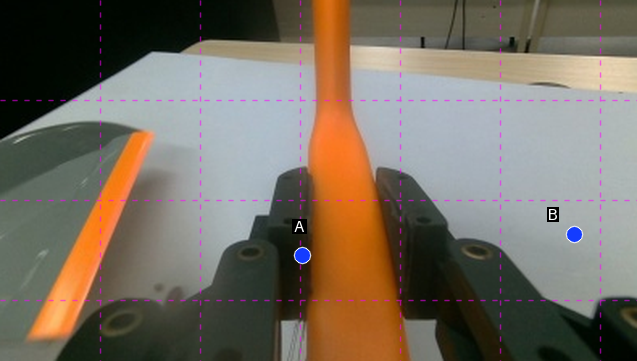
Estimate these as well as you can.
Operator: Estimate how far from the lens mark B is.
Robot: 189 mm.
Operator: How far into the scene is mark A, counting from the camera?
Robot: 76 mm.
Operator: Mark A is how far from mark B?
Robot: 180 mm.
